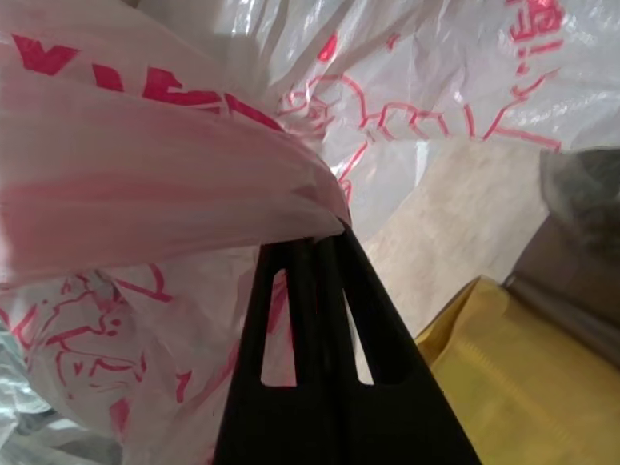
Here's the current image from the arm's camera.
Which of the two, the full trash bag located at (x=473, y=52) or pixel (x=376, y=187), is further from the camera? Pixel (x=376, y=187)
